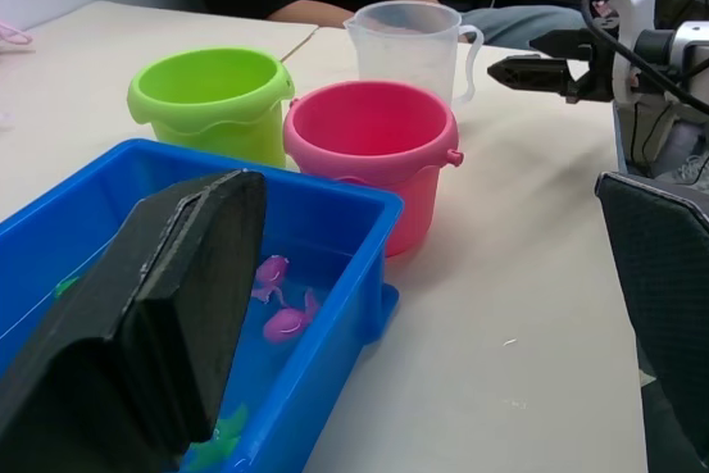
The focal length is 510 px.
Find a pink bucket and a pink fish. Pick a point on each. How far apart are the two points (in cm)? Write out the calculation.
Pink bucket: at (386, 136), depth ≈ 38.5 cm
Pink fish: at (290, 322), depth ≈ 28.8 cm
Offset in the image plane ≈ 13.0 cm
Depth offset = 38.5 - 28.8 = 9.7 cm
Total distance = √(offset in the image plane² + depth offset²) = √(13.0² + 9.7²) = 16.2 cm
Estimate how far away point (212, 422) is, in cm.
7.0
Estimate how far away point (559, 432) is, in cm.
25.6
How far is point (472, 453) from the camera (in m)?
0.246
